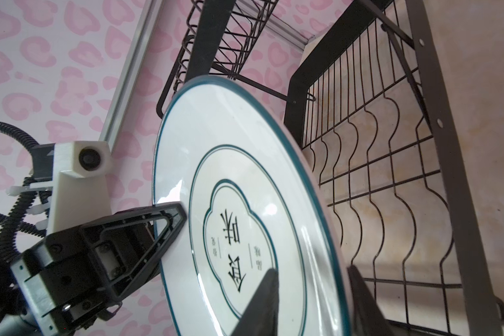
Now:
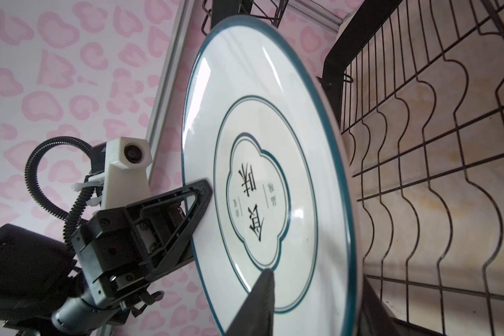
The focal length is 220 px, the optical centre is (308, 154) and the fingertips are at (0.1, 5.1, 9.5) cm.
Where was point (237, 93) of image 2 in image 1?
[217, 140]
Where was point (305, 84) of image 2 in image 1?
[285, 147]
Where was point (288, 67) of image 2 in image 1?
[267, 131]
